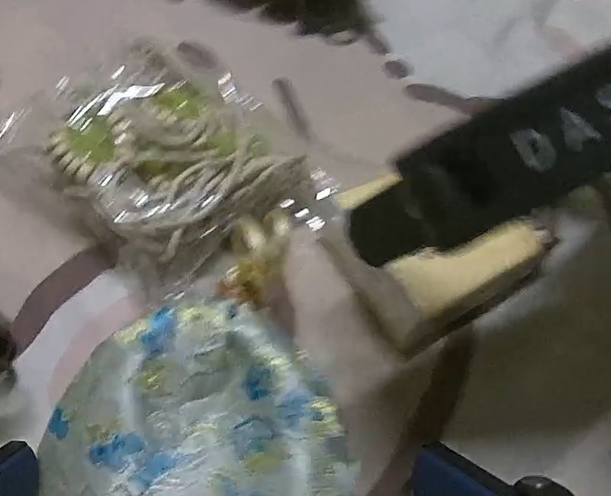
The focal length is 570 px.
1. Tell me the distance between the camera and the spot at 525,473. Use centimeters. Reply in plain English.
Around 17.2 cm.
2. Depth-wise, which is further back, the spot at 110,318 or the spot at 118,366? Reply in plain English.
Farther: the spot at 110,318
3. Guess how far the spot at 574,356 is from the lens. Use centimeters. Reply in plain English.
Depth: 20.0 cm.
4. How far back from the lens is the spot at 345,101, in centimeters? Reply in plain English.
Roughly 24.5 cm from the viewpoint.
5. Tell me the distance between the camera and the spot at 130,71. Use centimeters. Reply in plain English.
Its depth is about 19.1 cm.
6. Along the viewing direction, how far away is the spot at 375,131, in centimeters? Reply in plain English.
Estimated at 24.0 cm.
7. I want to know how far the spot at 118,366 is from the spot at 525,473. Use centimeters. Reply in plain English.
I get 13.6 cm.
